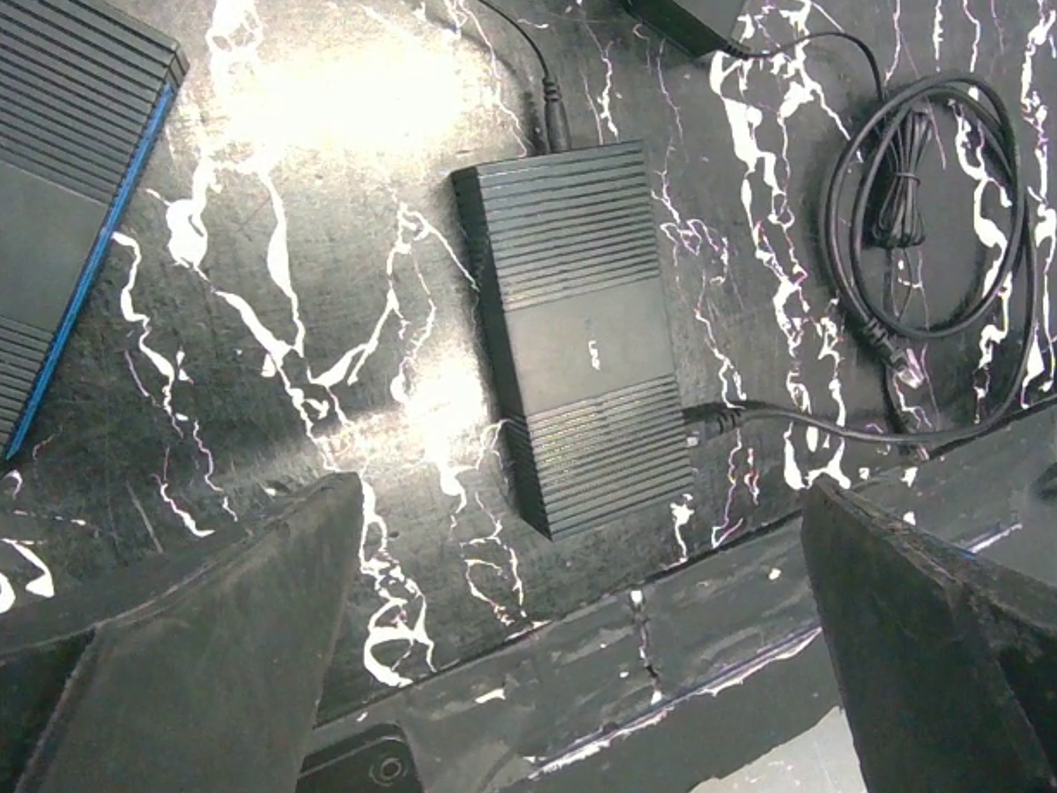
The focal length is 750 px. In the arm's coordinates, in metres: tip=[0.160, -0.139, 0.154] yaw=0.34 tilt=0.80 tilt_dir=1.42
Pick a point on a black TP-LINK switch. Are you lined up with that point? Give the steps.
Black TP-LINK switch: pixel (556, 208)
Spot straight below the gripper: (414, 385)
Offset right in the picture ≈ 0.047 m
Offset up in the picture ≈ 0.063 m
Picture right, in the arm's axes = (cos(yaw), sin(yaw)) = (cos(0.34), sin(0.34)) = (0.943, 0.333)
Picture up, in the arm's axes = (-sin(yaw), cos(yaw)) = (-0.333, 0.943)
Move = offset right × picture right + offset up × picture up = 0.047 × (0.943, 0.333) + 0.063 × (-0.333, 0.943) = (0.023, 0.075) m
Goal = tip + move = (0.160, -0.139) + (0.023, 0.075) = (0.183, -0.064) m
Length of the move = √(0.023² + 0.075²) = 0.078 m
Lined up (within 0.02 m)? 0.078 ≥ 0.02, so no
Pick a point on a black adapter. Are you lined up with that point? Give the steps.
Black adapter: pixel (703, 30)
Spot straight below the gripper: (414, 385)
Offset right in the picture ≈ 0.110 m
Offset up in the picture ≈ 0.131 m
Picture right, in the arm's axes = (cos(yaw), sin(yaw)) = (cos(0.34), sin(0.34)) = (0.943, 0.333)
Picture up, in the arm's axes = (-sin(yaw), cos(yaw)) = (-0.333, 0.943)
Move = offset right × picture right + offset up × picture up = 0.110 × (0.943, 0.333) + 0.131 × (-0.333, 0.943) = (0.060, 0.160) m
Goal = tip + move = (0.160, -0.139) + (0.060, 0.160) = (0.220, 0.021) m
Length of the move = √(0.060² + 0.160²) = 0.171 m
Lined up (within 0.02 m)? 0.171 ≥ 0.02, so no
